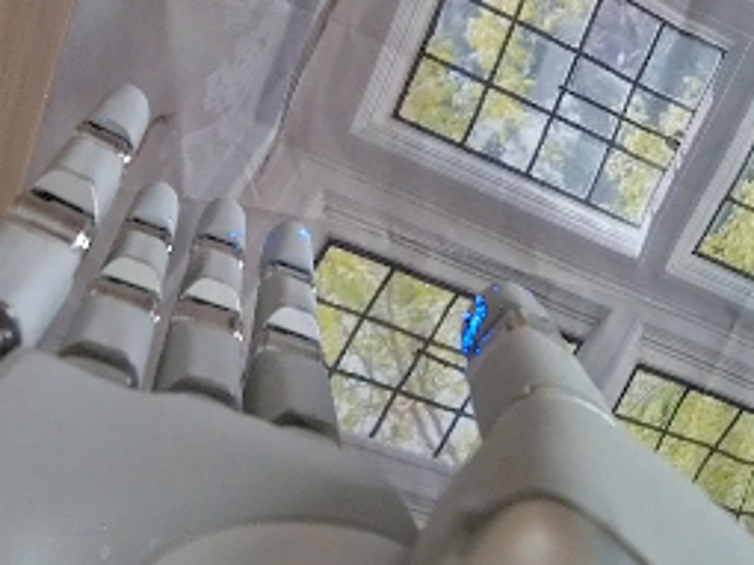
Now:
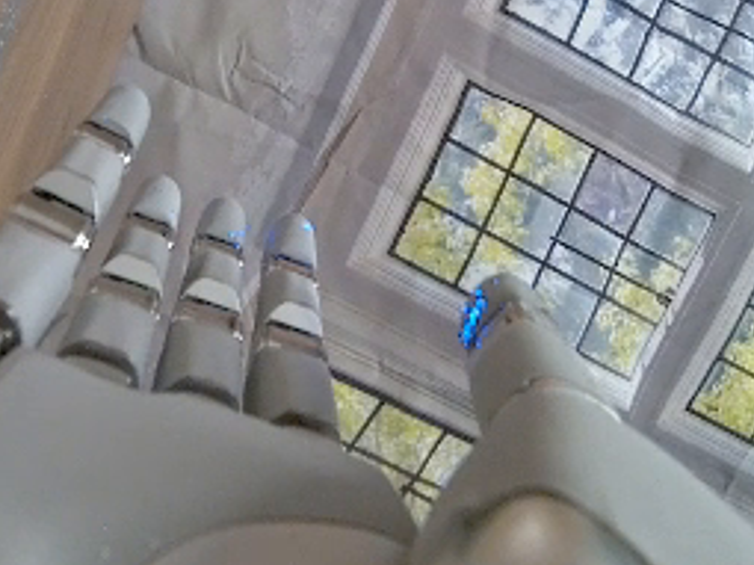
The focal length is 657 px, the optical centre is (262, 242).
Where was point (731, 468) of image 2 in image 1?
[737, 307]
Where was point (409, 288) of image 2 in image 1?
[415, 151]
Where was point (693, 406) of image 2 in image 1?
[700, 249]
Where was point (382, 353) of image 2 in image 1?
[391, 221]
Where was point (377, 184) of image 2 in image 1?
[378, 43]
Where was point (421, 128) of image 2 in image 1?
out of view
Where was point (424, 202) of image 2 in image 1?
[427, 59]
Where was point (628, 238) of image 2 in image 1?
[637, 82]
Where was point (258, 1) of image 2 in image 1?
out of view
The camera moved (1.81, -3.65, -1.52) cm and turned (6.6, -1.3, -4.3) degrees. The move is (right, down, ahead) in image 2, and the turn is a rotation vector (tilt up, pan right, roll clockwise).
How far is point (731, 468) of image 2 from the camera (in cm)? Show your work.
In image 1: (737, 307)
Lens distortion: small, but non-square pixels can throw off triangulation
Estimated depth ≈ 65.2 cm
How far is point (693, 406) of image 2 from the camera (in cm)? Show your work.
In image 1: (700, 249)
Lens distortion: small, but non-square pixels can throw off triangulation
Estimated depth ≈ 64.0 cm
